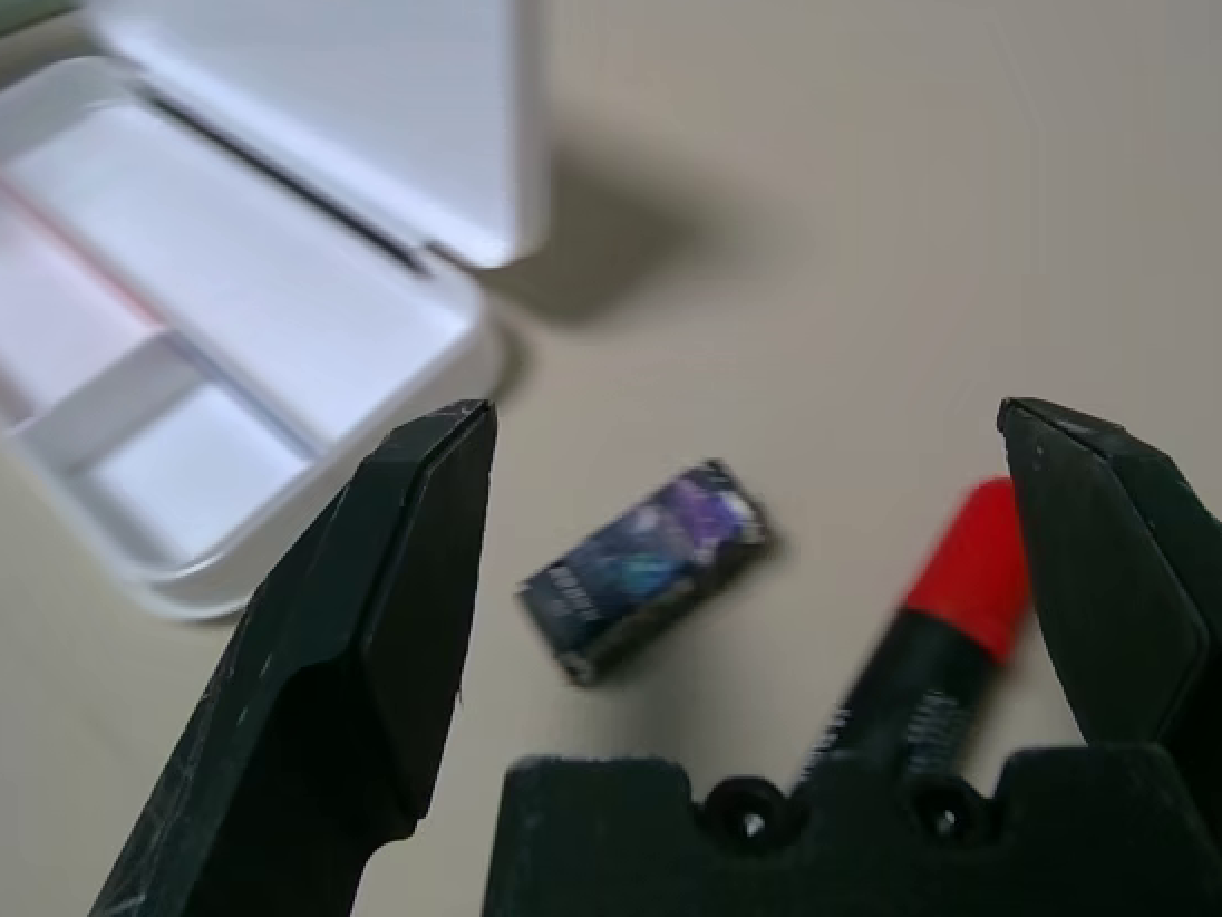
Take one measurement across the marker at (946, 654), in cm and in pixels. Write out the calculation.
Physical size ~ 1.5 cm
Opposite edges: (892, 622), (988, 680)
Size in the image = sqrt((988 - 892)**2 + (680 - 622)**2) = 112 px
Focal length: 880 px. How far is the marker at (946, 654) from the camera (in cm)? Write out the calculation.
Depth = focal length * physical size / size in the image = 880 * 1.5 / 112 = 11.8 cm
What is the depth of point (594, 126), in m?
0.241
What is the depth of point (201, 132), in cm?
24.5
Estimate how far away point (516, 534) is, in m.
0.163
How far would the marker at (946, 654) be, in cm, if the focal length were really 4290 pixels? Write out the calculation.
Depth = focal length * physical size / size in the image = 4290 * 1.5 / 112 = 57.5 cm
